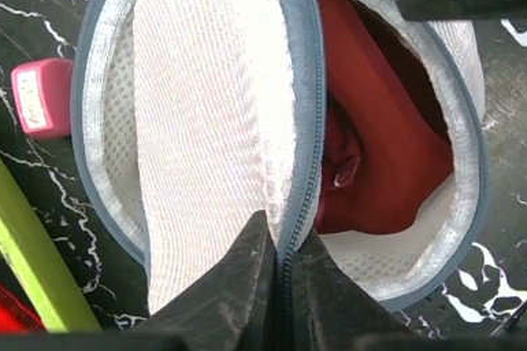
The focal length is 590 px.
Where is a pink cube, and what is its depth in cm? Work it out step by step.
Pixel: (43, 78)
Opposite edges: (42, 59), (42, 137)
Size in the image = 137 - 59 = 78 px
Real size ≈ 4.0 cm
Distance from the camera = focal length · real size / size in the image = 590 · 4.0 / 78 = 30.3 cm
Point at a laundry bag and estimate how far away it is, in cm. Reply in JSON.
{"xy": [275, 102], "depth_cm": 12.5}
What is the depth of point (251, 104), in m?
0.143
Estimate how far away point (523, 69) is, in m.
0.345
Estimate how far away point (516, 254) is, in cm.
35.6
